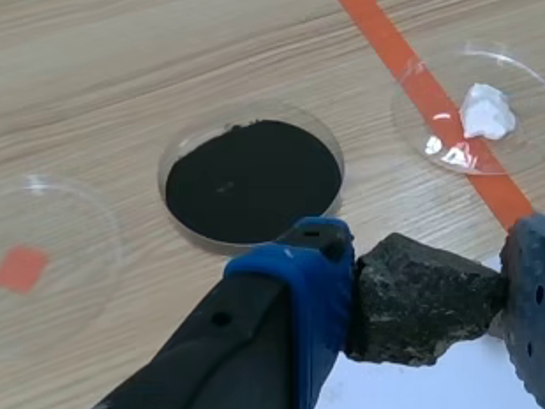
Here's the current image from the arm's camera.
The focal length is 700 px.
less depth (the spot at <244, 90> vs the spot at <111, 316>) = The spot at <111, 316>.
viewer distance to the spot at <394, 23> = 41.1 centimetres.
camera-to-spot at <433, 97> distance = 37.3 centimetres.
